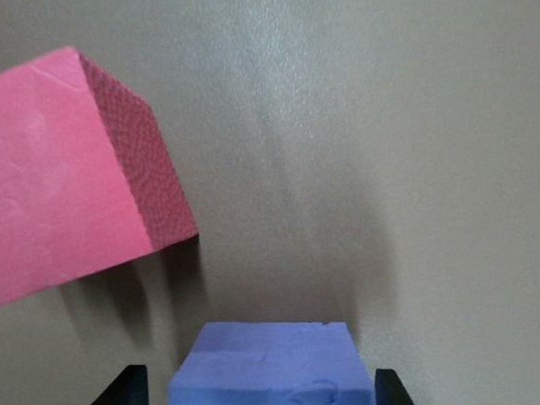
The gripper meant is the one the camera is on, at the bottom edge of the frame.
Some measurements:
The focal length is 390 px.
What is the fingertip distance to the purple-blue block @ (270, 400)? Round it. ~5 cm
